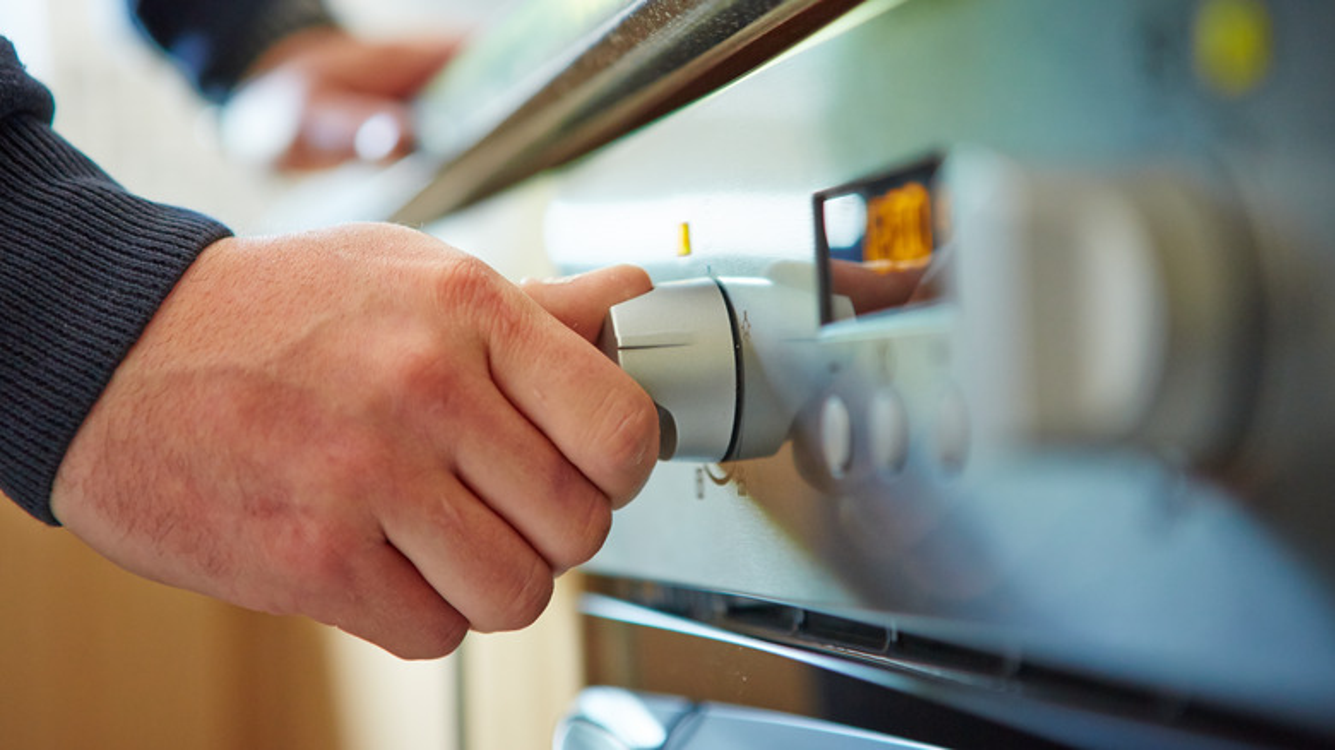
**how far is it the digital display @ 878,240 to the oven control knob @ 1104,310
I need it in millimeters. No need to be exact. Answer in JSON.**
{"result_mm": 56}

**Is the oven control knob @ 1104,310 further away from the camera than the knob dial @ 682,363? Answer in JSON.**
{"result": false}

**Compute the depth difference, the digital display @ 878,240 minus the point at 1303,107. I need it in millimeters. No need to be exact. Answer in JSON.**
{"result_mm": 54}

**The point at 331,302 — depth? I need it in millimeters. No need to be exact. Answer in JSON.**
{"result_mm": 337}

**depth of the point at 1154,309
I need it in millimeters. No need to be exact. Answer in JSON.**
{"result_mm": 218}

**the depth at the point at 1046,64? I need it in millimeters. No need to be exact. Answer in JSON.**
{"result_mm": 238}

